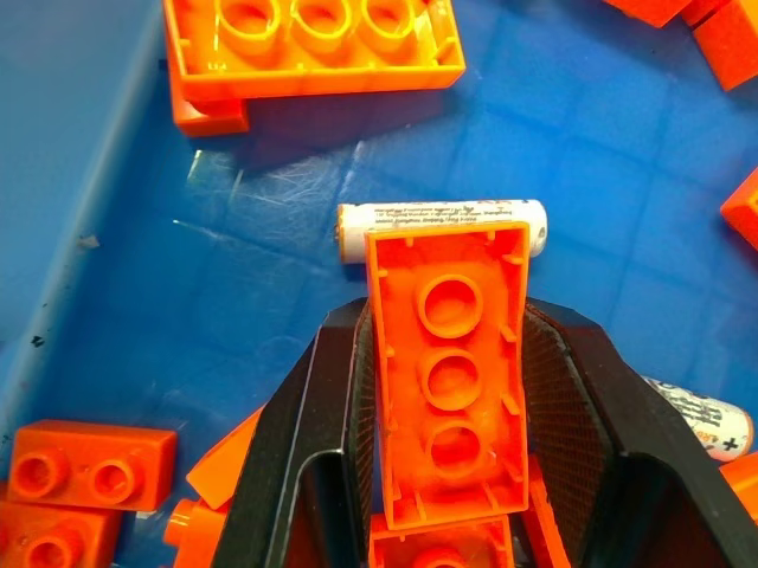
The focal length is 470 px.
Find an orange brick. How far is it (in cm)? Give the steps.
Location: (77, 464)
Edge pixels: (89, 507), (96, 423)
Size in the image = √((96 − 89)² + (507 − 423)²) = 84 px
Actual size ≈ 1.7 cm
Distance from the camera = focal length × actual size ÷ size in the image = 470 × 1.7 ÷ 84 = 9.5 cm
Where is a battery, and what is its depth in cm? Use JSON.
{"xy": [357, 219], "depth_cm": 10.5}
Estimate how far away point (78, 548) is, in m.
0.096
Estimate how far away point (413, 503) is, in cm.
9.1
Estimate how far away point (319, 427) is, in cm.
6.2
